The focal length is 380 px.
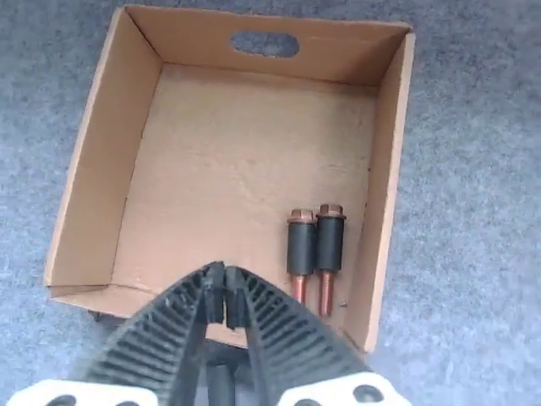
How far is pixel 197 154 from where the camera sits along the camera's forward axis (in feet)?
0.969

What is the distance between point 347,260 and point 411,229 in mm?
49

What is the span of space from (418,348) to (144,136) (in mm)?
249

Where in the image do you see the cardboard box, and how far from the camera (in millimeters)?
(92, 185), 251 millimeters

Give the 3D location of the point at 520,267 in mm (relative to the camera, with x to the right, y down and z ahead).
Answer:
(167, 46, 251)

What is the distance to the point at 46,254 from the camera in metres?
0.303

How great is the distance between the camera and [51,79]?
1.082 ft

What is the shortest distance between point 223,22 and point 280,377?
23.2 centimetres

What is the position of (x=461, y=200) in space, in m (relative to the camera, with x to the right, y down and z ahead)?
(0.135, 0.002, 0.264)

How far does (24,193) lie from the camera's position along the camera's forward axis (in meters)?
0.315

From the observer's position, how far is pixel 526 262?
9.90 inches

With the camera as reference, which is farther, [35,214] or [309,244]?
[35,214]

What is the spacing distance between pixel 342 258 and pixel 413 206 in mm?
61

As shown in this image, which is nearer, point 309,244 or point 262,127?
point 309,244

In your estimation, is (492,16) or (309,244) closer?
(309,244)

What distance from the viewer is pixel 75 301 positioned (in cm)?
22.8

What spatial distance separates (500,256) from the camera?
0.254m

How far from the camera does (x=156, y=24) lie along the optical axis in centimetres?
26.6
